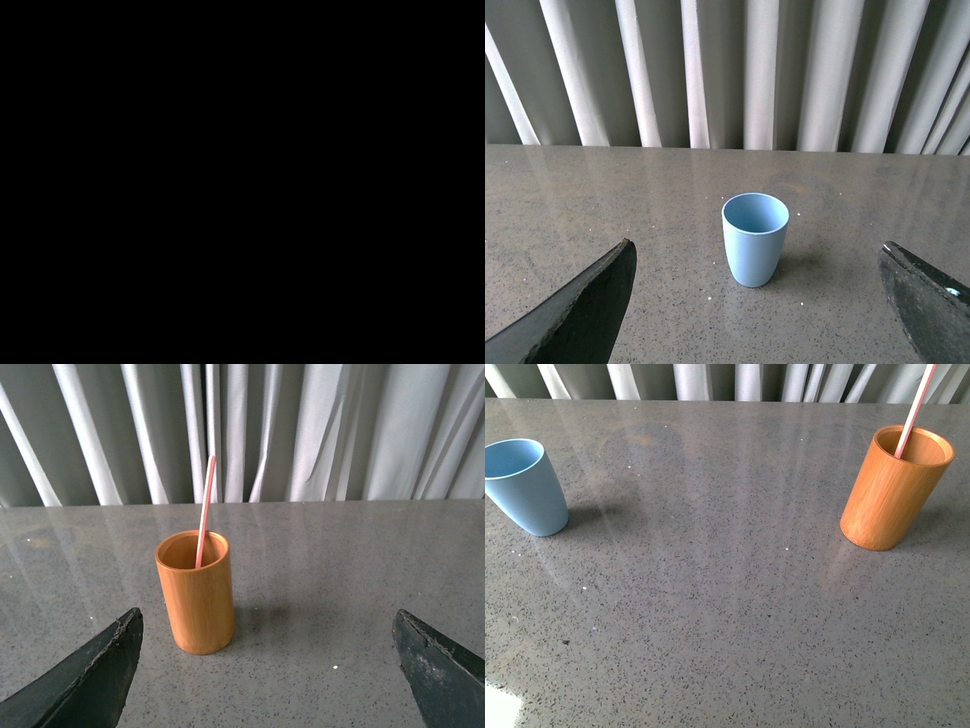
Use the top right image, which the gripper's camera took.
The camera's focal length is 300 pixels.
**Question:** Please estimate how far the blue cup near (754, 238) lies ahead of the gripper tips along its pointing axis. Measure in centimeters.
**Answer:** It's 17.3 cm.

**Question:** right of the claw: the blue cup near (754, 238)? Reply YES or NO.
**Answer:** YES

